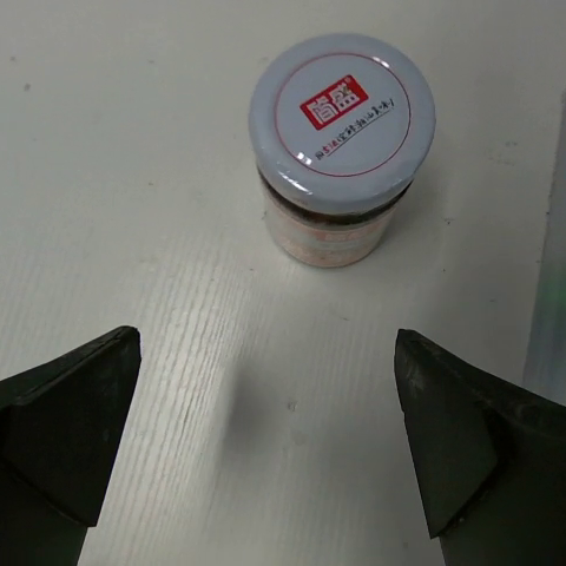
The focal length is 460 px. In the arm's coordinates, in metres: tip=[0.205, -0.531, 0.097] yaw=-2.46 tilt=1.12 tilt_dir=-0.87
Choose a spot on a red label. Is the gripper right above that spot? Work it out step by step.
Red label: at (343, 94)
Going straight down, the gripper lands at: (278, 359)
Offset right in the image ~ 0.026 m
Offset up in the image ~ 0.078 m
Image right, in the arm's axes = (cos(yaw), sin(yaw)) = (cos(-2.46), sin(-2.46)) = (-0.777, -0.630)
Image up, in the arm's axes = (-sin(yaw), cos(yaw)) = (0.630, -0.777)
Move = offset right * image right + offset up * image up = 0.026 * (-0.777, -0.630) + 0.078 * (0.630, -0.777) = (0.029, -0.077) m
New position = tip + move = (0.205, -0.531) + (0.029, -0.077) = (0.234, -0.608) m
Length of the move = sqrt(0.029**2 + (-0.077)**2) = 0.082 m
Lined up (within 0.02 m)? 0.082 >= 0.02, so no
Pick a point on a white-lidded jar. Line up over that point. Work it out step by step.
White-lidded jar: at (341, 118)
Going straight down, the gripper lands at: (278, 359)
Offset right in the image ~ 0.025 m
Offset up in the image ~ 0.069 m
Image right, in the arm's axes = (cos(yaw), sin(yaw)) = (cos(-2.46), sin(-2.46)) = (-0.777, -0.630)
Image up, in the arm's axes = (-sin(yaw), cos(yaw)) = (0.630, -0.777)
Move = offset right * image right + offset up * image up = 0.025 * (-0.777, -0.630) + 0.069 * (0.630, -0.777) = (0.024, -0.069) m
New position = tip + move = (0.205, -0.531) + (0.024, -0.069) = (0.229, -0.600) m
Length of the move = sqrt(0.024**2 + (-0.069)**2) = 0.073 m
Lined up already (within 0.02 m)? 0.073 >= 0.02, so no
